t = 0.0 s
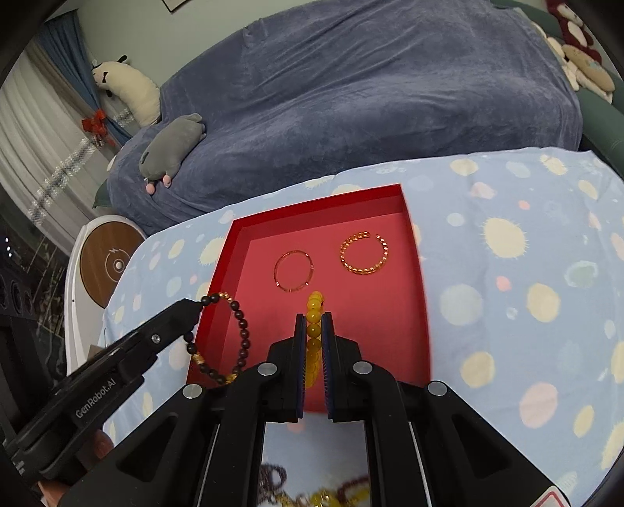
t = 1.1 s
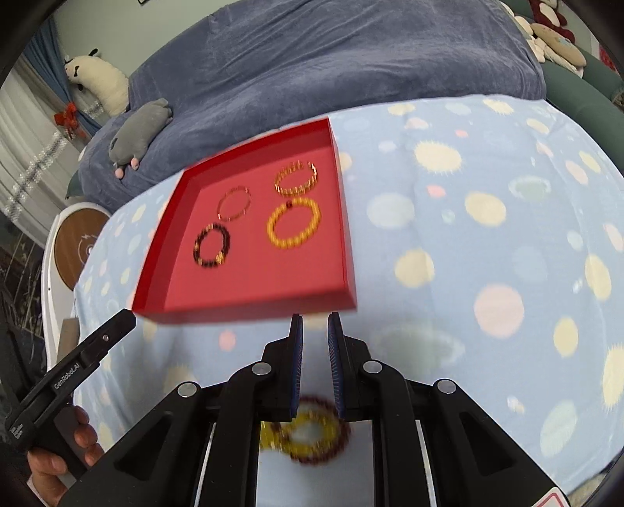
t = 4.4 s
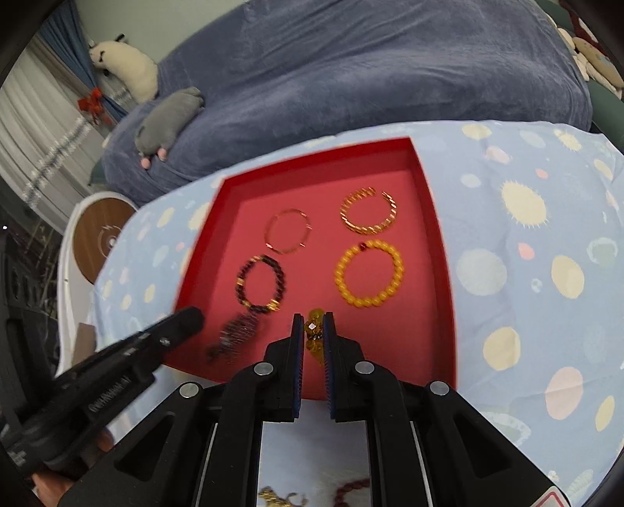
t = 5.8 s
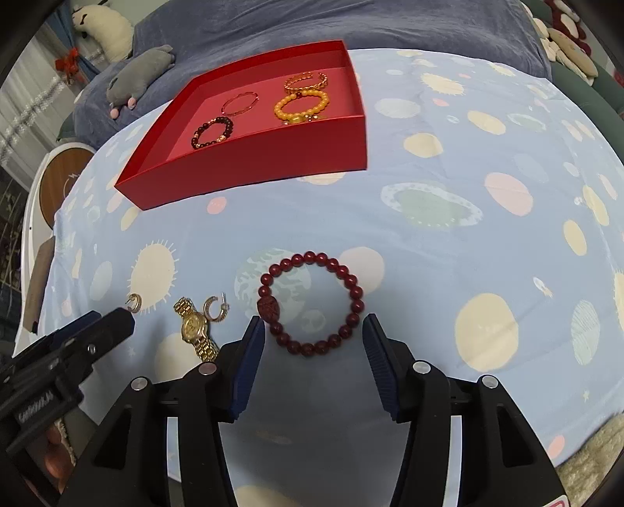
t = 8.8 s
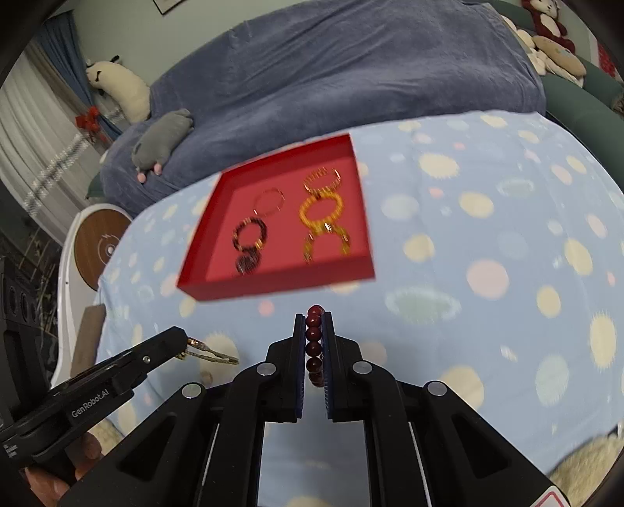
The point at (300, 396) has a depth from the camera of 0.07 m.
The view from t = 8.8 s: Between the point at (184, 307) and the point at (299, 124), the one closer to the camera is the point at (184, 307).
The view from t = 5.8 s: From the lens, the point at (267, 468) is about 0.10 m away.
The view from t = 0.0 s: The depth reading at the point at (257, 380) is 0.07 m.
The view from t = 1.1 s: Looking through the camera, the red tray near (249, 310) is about 0.18 m away.
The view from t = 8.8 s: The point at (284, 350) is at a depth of 0.09 m.
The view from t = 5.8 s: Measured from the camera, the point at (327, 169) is 0.17 m away.
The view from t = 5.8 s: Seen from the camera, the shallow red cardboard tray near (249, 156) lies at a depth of 0.16 m.
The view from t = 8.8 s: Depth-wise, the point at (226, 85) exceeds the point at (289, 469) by 0.85 m.
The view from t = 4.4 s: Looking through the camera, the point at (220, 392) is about 0.07 m away.
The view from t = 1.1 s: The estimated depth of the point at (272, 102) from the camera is 0.68 m.
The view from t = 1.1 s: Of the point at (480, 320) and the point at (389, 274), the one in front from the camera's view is the point at (480, 320).
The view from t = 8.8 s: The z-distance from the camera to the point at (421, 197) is 0.28 m.
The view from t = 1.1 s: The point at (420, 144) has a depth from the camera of 0.26 m.
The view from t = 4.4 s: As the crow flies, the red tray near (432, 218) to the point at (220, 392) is 0.18 m.
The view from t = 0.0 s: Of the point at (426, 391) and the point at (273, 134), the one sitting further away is the point at (273, 134).
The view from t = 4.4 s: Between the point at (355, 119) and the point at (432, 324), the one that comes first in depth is the point at (432, 324).
